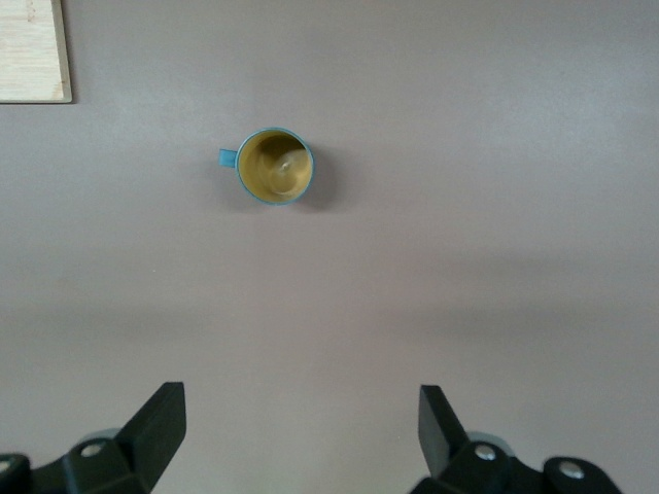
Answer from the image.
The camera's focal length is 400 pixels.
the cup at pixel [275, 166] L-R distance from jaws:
6 cm to the left.
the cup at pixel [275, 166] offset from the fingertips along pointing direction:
37 cm.
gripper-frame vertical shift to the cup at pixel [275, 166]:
12 cm up.
